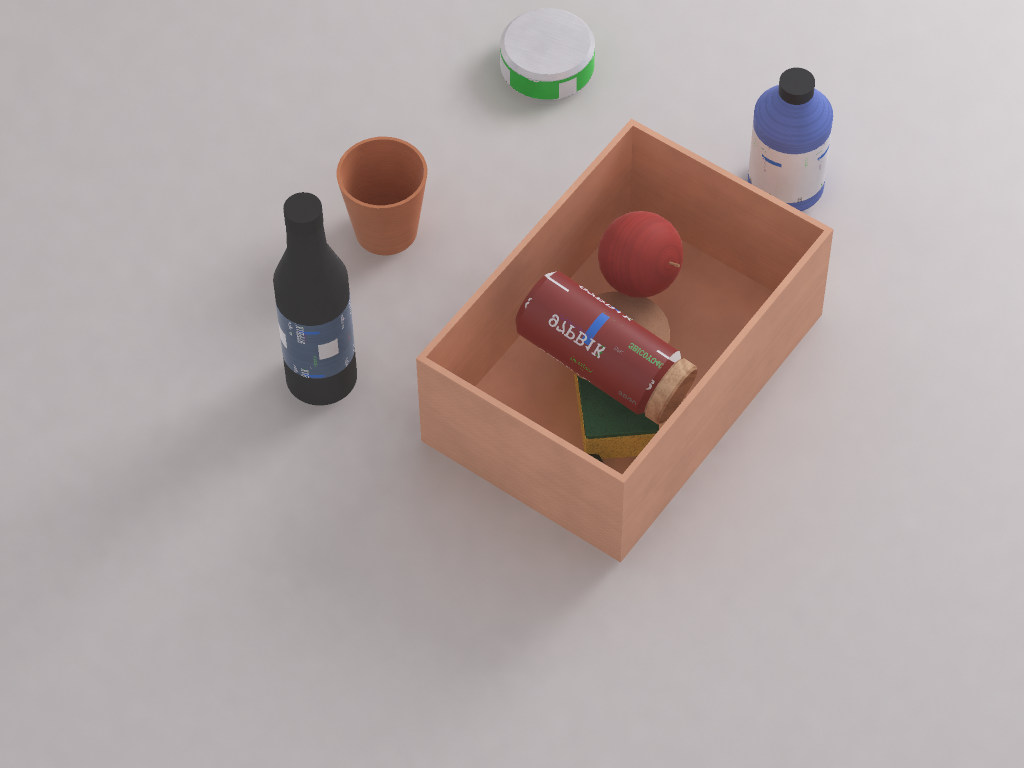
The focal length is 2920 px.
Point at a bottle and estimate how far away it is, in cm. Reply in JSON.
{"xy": [791, 140], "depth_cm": 245.7}
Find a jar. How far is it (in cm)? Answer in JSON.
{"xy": [605, 347], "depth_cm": 232.3}
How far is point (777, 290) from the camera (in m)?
2.343
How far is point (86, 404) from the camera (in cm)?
243.2
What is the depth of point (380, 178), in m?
2.517
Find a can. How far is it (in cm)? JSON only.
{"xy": [547, 54], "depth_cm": 259.6}
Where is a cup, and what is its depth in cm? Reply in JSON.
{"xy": [383, 192], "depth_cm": 252.9}
